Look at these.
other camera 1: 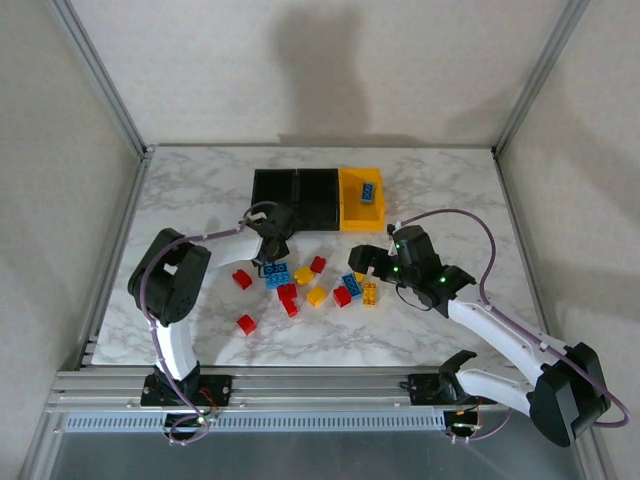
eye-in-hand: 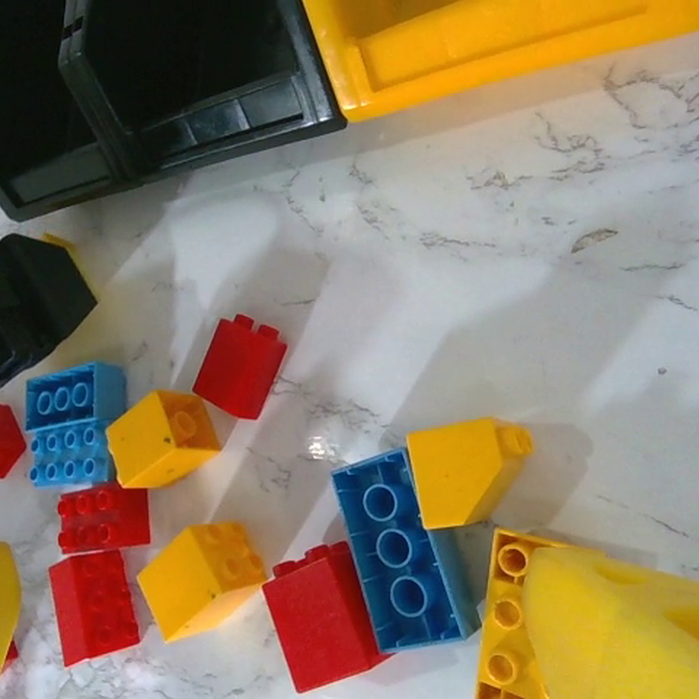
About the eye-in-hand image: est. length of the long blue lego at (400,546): 2.5 inches
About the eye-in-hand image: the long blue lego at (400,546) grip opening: 1.4 inches
